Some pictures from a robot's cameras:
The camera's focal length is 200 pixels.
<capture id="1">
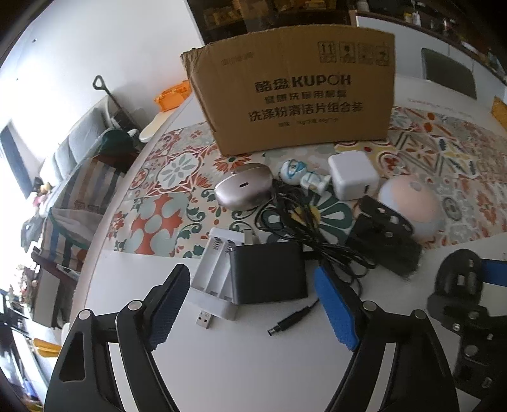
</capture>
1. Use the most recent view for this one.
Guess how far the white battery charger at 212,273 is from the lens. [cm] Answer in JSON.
{"value_cm": 16.3}
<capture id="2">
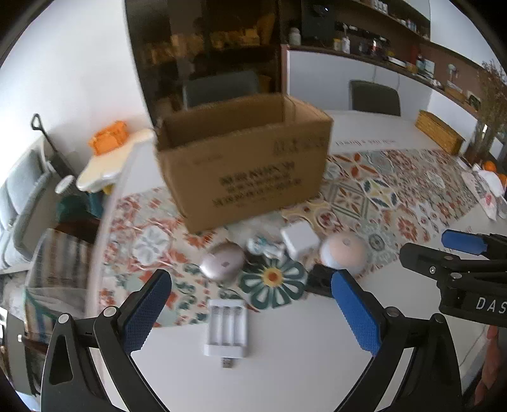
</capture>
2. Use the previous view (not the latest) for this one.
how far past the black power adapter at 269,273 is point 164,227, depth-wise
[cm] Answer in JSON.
{"value_cm": 9.1}
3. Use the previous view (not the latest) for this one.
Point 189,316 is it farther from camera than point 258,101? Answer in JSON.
{"value": false}
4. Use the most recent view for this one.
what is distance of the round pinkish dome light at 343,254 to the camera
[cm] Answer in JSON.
{"value_cm": 23.2}
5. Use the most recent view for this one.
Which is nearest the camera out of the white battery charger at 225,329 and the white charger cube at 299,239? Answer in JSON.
{"value": "white battery charger"}
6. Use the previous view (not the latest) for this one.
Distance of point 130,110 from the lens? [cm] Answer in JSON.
{"value_cm": 145.7}
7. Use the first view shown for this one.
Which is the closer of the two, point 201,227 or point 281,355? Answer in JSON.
{"value": "point 281,355"}
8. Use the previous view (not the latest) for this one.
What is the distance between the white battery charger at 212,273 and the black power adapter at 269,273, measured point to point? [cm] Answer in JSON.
{"value_cm": 6.0}
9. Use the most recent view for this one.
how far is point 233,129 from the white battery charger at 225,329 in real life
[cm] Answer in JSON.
{"value_cm": 32.3}
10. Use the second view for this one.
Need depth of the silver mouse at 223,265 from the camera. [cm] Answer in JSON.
{"value_cm": 24.1}
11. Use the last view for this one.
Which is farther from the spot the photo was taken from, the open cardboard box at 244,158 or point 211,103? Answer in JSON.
{"value": "point 211,103"}
